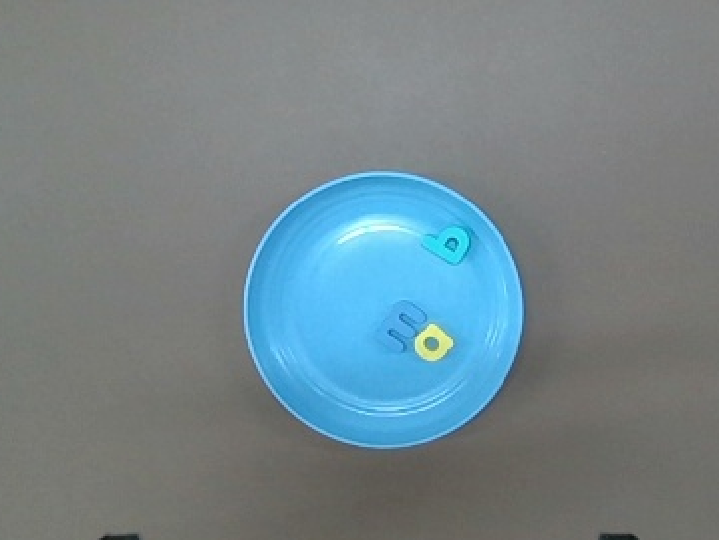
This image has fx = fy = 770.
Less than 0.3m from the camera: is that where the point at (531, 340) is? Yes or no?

No

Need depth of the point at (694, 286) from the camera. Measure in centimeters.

54.6cm, roughly.

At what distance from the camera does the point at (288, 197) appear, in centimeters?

The camera is 56.8cm from the point at (288, 197).

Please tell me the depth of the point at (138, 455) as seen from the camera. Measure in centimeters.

About 59.7cm from the camera.

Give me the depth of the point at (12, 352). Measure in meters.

Somewhere near 0.599m.

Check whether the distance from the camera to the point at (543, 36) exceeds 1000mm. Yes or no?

No

